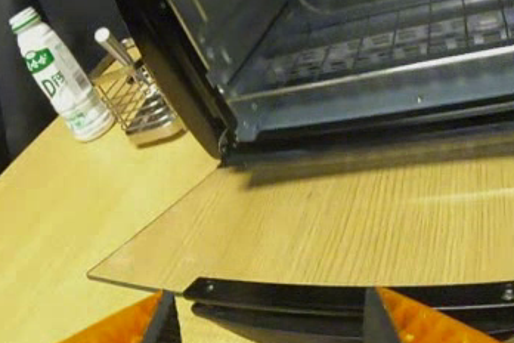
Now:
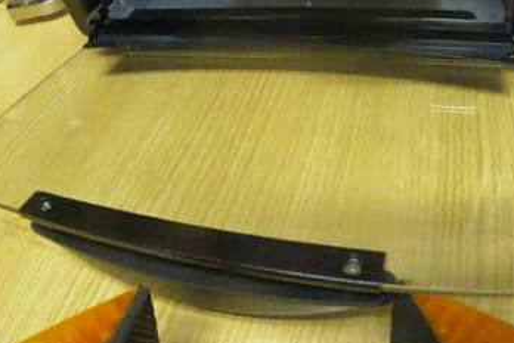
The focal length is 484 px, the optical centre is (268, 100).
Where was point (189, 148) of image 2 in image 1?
[343, 252]
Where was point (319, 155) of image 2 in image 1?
[462, 243]
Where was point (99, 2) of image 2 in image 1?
[225, 128]
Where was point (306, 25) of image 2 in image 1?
[424, 121]
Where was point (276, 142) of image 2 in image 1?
[421, 236]
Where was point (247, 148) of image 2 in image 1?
[396, 245]
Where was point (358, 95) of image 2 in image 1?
[484, 179]
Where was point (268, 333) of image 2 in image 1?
out of view
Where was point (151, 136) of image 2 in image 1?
[304, 245]
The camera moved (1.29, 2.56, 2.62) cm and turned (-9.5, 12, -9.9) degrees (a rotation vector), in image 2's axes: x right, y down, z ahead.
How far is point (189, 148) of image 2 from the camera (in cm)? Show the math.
Match in image 1: (343, 252)
Lens distortion: too large to triangulate
Depth ≈ 23.5 cm
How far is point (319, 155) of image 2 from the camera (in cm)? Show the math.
Match in image 1: (462, 243)
Lens distortion: too large to triangulate
Depth ≈ 21.8 cm
